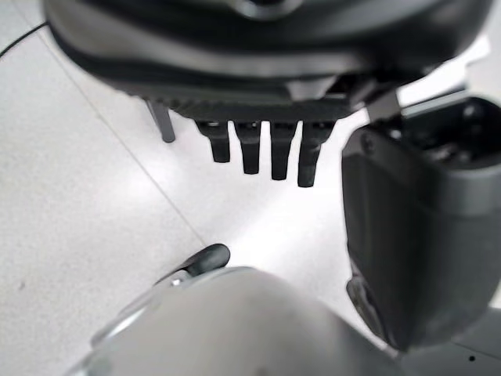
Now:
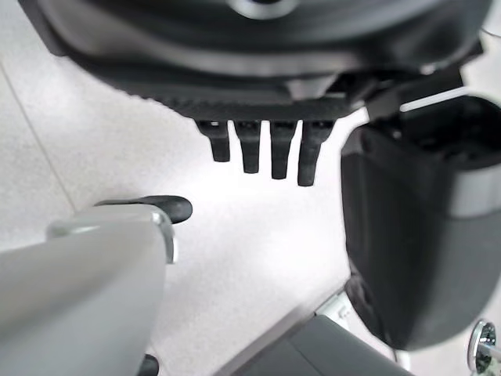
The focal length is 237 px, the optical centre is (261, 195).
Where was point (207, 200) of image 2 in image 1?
[240, 187]
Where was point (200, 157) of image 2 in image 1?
hidden
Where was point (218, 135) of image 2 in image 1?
on the gripper
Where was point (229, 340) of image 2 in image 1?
hidden
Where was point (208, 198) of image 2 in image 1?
[241, 186]
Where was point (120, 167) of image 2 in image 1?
[183, 134]
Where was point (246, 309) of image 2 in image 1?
hidden
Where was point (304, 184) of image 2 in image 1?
on the gripper
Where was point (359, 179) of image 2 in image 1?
on the gripper
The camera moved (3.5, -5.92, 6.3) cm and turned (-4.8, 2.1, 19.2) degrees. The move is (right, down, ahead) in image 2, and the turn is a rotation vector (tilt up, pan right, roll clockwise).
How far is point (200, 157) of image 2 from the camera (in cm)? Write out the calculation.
Match in image 1: hidden, so can't triangulate
Estimated depth ≈ 53.4 cm
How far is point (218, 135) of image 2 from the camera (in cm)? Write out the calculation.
Match in image 1: it moves with the camera, so can't triangulate
Estimated depth ≈ 12.0 cm
